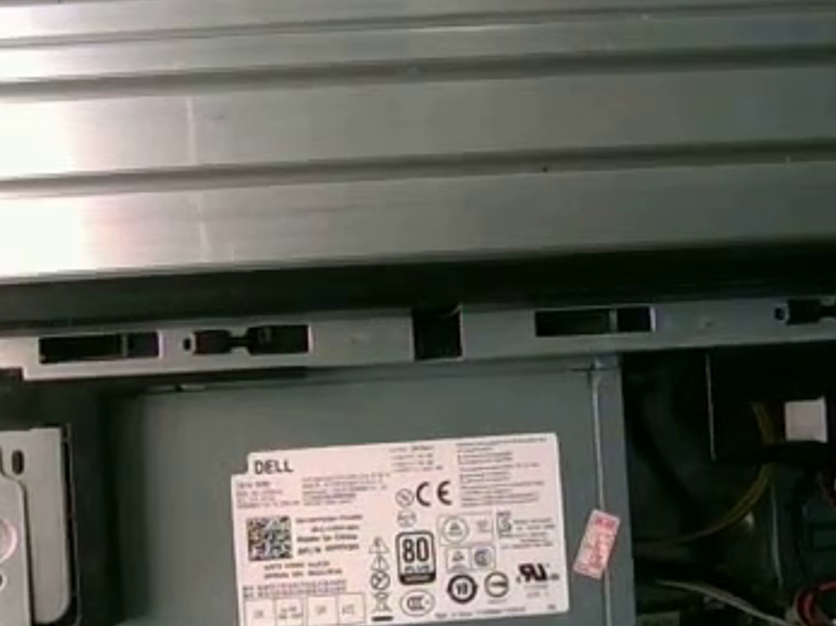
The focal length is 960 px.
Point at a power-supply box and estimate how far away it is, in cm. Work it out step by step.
Location: (369, 538)
Endpoints: (119, 551), (622, 523)
Size in pixels = √((622 − 119)² + (551 − 523)²) = 504 px
True size ≈ 11.8 cm
Distance from the camera = focal length × true size ÷ size in pixels = 960 × 11.8 ÷ 504 = 22.5 cm
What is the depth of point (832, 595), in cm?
32.0
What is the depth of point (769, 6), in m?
0.390
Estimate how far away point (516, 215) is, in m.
0.385
